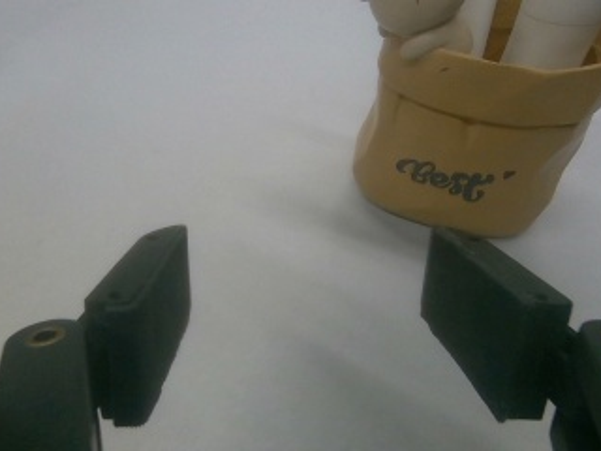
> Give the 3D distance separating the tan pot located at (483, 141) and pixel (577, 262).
About 2.8 in apart.
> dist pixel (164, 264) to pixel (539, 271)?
Around 5.9 in, point to point.
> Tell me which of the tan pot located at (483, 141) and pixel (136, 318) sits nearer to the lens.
That would be pixel (136, 318).
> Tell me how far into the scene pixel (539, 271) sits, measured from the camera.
It's 6.6 in away.
